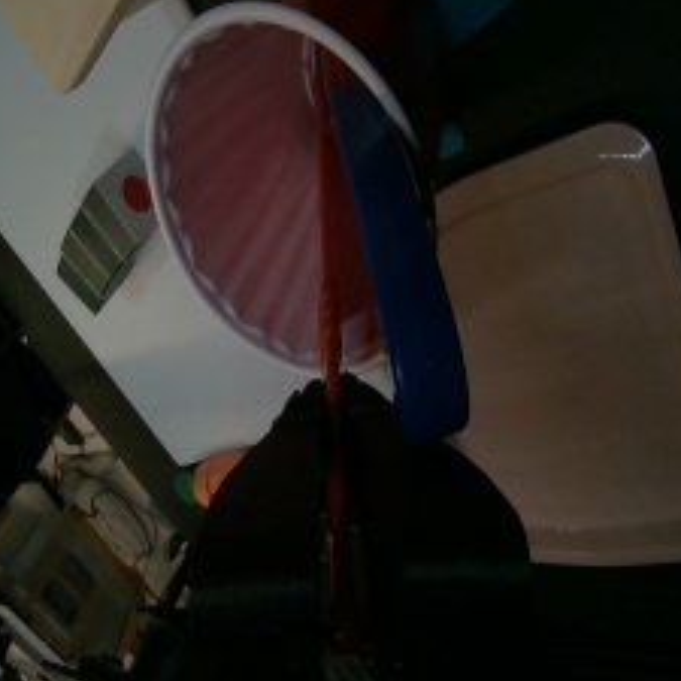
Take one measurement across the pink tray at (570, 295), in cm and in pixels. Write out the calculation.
Physical size: about 21.9 cm
Opposite edges: (553, 142), (593, 564)
Size in pixels = sqrt((593 - 553)^2 + (564 - 142)^2) = 424 px
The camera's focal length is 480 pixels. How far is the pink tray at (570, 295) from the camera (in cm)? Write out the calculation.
Depth = focal length * physical size / size in pixels = 480 * 21.9 / 424 = 24.8 cm
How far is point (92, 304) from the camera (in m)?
0.347
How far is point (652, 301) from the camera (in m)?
0.218
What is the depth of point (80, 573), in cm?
276.2
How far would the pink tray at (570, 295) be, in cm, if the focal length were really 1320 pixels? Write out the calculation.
Depth = focal length * physical size / size in pixels = 1320 * 21.9 / 424 = 68.2 cm
